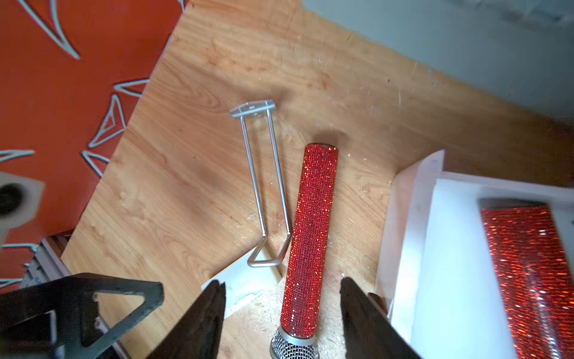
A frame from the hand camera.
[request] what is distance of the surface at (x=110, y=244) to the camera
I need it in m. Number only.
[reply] 0.341
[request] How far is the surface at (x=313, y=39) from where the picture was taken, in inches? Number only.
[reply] 10.8
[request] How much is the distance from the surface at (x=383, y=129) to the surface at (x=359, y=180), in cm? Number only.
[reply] 6.2
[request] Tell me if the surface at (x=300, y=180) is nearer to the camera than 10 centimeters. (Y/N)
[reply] N
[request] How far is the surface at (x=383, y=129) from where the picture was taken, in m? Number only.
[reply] 0.235
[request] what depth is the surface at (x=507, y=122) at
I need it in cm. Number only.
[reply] 20.2
